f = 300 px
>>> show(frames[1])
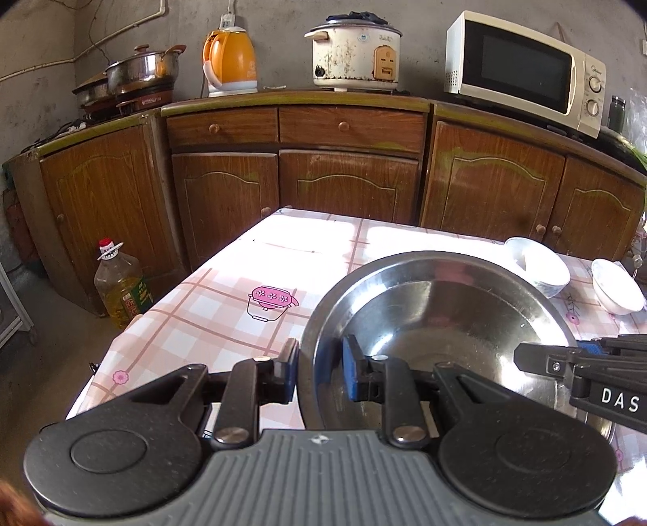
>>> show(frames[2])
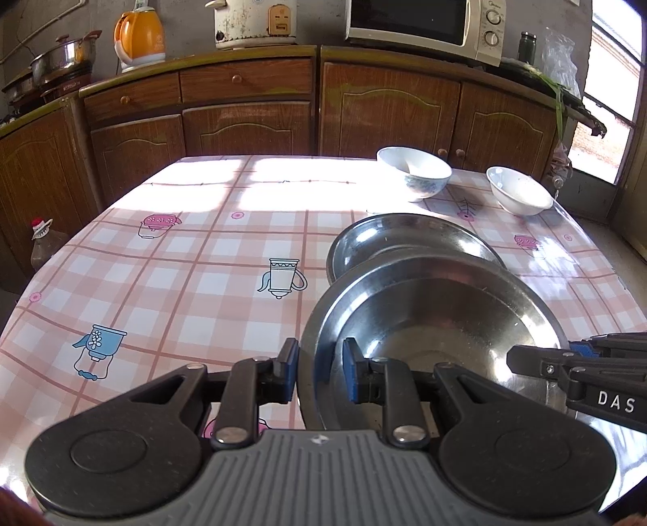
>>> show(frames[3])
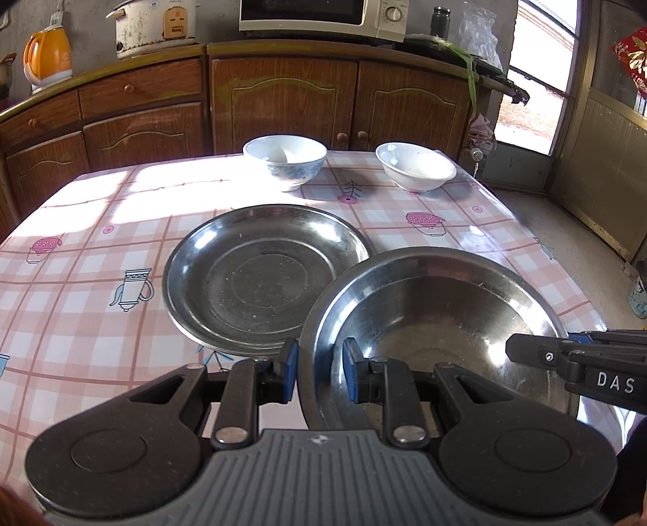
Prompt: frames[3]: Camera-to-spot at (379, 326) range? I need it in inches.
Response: It's roughly 7.4 inches from the lens.

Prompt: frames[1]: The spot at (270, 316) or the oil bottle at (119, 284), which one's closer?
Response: The nearer one is the spot at (270, 316).

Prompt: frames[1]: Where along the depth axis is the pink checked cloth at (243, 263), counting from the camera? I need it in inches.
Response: I'd say 18.2 inches.

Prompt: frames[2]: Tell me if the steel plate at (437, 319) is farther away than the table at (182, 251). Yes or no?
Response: No.

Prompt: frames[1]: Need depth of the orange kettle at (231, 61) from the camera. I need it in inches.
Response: Looks like 28.2 inches.

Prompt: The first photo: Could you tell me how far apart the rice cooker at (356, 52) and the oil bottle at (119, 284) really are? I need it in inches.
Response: The distance is about 37.6 inches.

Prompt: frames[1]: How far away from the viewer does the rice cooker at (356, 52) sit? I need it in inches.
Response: Approximately 25.9 inches.

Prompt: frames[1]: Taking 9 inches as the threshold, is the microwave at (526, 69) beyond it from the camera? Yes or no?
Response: Yes.

